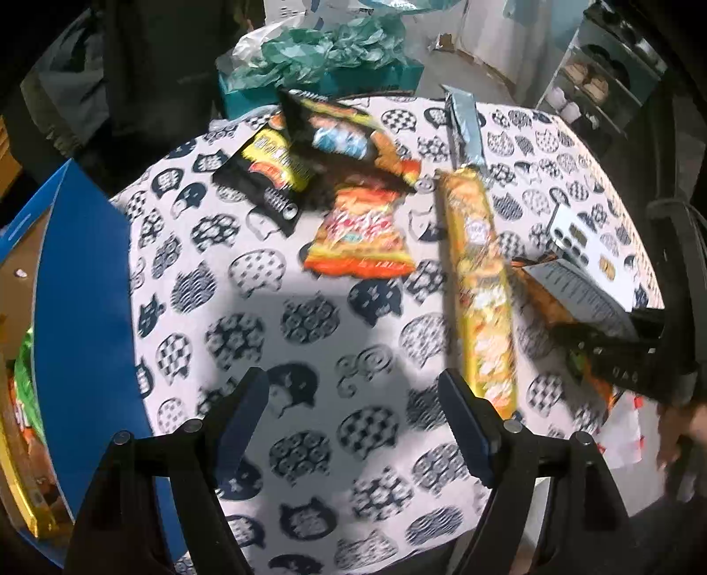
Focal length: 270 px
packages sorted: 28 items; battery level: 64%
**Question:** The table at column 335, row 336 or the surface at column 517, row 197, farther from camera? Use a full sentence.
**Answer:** Between the table at column 335, row 336 and the surface at column 517, row 197, the more distant from the lens is the surface at column 517, row 197.

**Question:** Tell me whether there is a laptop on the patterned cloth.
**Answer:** No, there isn't.

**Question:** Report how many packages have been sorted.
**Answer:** 28 items

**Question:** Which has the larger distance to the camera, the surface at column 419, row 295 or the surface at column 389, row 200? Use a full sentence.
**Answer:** Of the surface at column 419, row 295 and the surface at column 389, row 200, the one with the larger depth is the surface at column 419, row 295.

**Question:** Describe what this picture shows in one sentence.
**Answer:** Several colourful snack packages lie on a table covered with a white cloth patterned with dark cat shapes, with black gripper fingers in the foreground and a blue box on the left.

